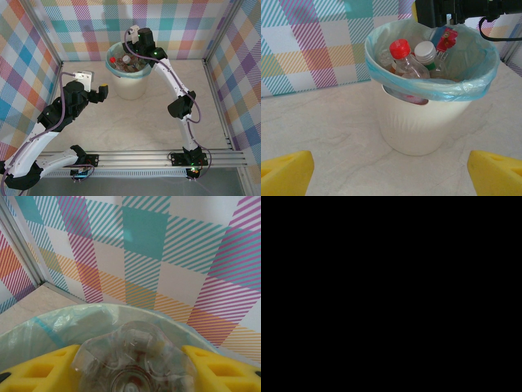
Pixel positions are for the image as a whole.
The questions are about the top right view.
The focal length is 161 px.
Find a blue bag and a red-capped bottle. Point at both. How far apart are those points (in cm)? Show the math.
Blue bag: at (432, 87), depth ≈ 24.1 cm
Red-capped bottle: at (401, 57), depth ≈ 25.0 cm
Gap across the image ≈ 6.7 cm
Depth gap = 25.0 - 24.1 = 0.9 cm
Straight-line distance = sqrt(gap across the image^2 + depth gap^2) = sqrt(6.7^2 + 0.9^2) = 6.8 cm
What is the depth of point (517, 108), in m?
0.60
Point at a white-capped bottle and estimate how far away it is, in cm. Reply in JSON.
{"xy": [425, 51], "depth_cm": 31.6}
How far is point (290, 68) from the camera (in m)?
0.59
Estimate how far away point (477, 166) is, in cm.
8.4
